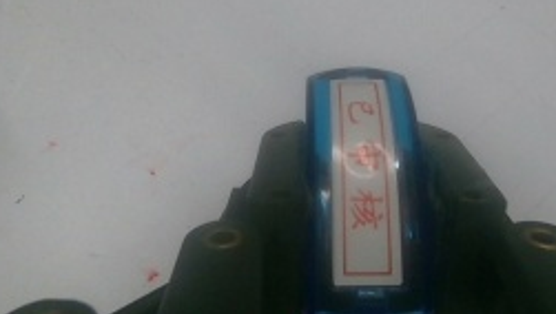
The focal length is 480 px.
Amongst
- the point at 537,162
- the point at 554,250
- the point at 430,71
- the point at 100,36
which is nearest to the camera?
the point at 554,250

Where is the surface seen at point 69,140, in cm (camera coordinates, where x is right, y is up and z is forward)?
(-7.0, 0.6, 16.8)

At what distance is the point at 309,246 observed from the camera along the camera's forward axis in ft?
0.28

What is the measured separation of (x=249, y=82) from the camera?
17.5 cm

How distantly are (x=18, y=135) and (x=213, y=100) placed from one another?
67 mm

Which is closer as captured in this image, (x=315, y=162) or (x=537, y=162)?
(x=315, y=162)

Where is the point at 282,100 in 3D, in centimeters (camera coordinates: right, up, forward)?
(0.2, 2.0, 17.0)

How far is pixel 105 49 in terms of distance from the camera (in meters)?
0.19

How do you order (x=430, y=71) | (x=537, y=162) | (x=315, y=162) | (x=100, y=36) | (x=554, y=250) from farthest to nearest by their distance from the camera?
(x=100, y=36) > (x=430, y=71) > (x=537, y=162) > (x=315, y=162) > (x=554, y=250)

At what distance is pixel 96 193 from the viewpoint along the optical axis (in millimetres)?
157

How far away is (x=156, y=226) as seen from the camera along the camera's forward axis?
15.0cm

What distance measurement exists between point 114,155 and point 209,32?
6.1 cm

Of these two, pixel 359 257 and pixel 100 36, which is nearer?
pixel 359 257

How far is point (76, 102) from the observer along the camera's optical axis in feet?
0.58

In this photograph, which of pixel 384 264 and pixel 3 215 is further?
pixel 3 215

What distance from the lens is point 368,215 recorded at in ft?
0.28

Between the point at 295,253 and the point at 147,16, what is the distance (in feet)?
0.48

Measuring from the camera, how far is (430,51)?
0.578ft

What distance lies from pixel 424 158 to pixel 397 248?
19 mm

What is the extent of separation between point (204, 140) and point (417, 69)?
0.263ft

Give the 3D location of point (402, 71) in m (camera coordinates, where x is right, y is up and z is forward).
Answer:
(0.046, 0.031, 0.172)

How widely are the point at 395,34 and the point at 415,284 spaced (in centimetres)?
12.3

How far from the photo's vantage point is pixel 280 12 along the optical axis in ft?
0.63
